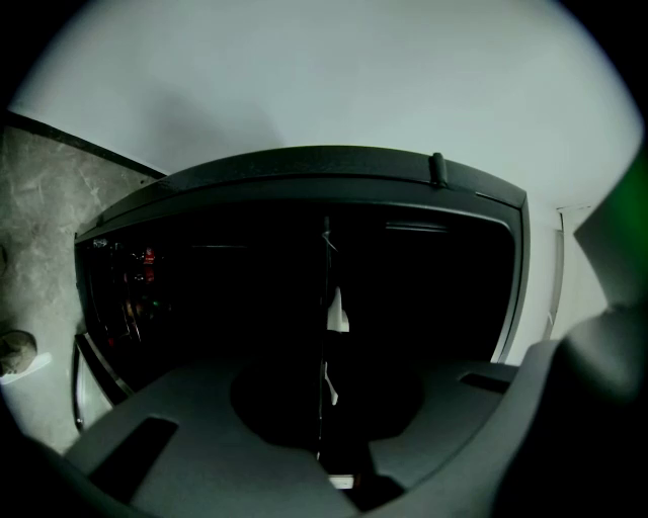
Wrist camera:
1. How far are the point at <289, 124> and the point at <342, 139> from each other?
A: 8.1cm
B: 16.4cm
C: 2.0cm
D: 4.0cm
B
2. In this picture, how far from the camera is the point at <289, 124>?
A: 197.0cm
B: 35.5cm
C: 62.8cm
D: 111.3cm
B
3. How much distance separates the camera from the point at <342, 139>?
A: 24.9cm
B: 38.6cm
B
